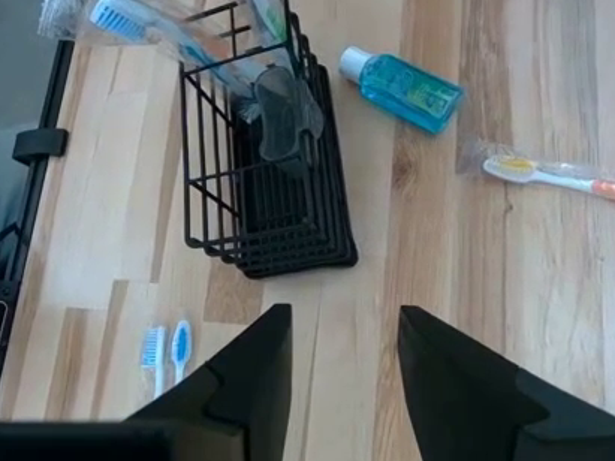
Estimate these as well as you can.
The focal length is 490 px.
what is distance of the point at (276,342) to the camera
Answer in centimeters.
about 8.3 cm

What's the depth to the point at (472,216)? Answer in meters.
about 0.324 m

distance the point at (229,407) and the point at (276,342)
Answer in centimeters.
about 2.2 cm

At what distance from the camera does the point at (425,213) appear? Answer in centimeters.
about 33.4 cm

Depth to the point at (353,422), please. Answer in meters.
about 0.312 m

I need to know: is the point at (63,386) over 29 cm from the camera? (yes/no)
yes

